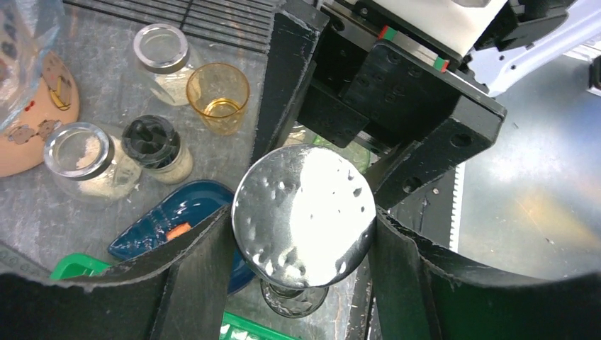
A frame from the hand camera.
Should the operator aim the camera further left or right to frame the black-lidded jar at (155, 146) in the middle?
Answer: Left.
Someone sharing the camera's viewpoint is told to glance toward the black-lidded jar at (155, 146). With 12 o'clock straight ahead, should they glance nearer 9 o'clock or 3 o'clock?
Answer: 9 o'clock.
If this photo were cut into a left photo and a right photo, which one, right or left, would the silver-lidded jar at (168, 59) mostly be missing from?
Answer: Right.
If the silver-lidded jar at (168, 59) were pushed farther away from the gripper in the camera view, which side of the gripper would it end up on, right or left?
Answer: Left.
